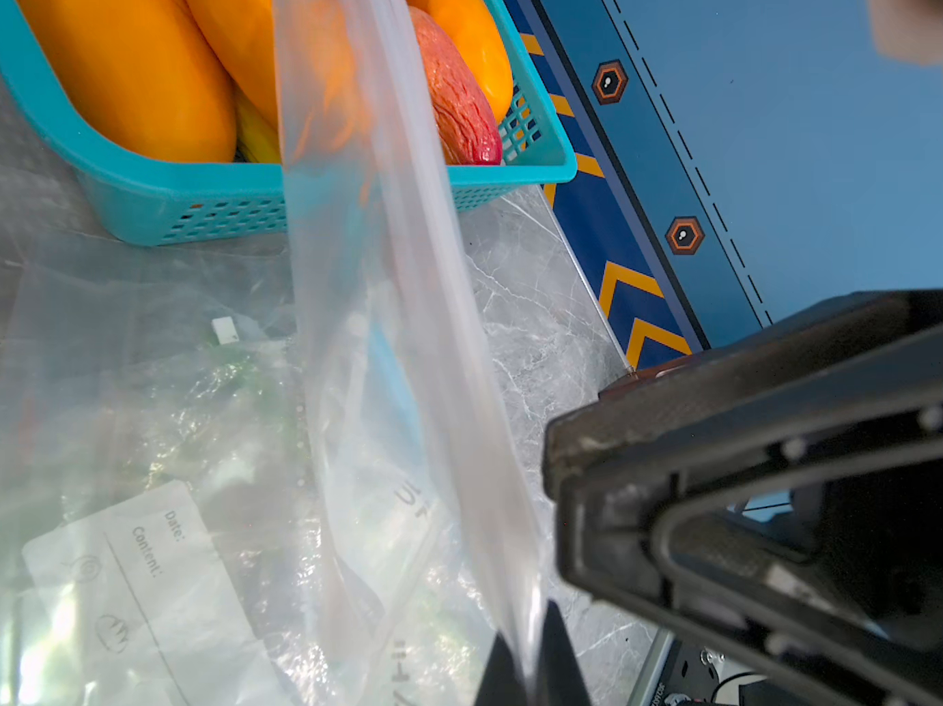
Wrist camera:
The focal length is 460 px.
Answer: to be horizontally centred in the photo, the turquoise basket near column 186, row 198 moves right.
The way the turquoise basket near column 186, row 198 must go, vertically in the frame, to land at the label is down.
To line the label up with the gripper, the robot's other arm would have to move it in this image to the right.
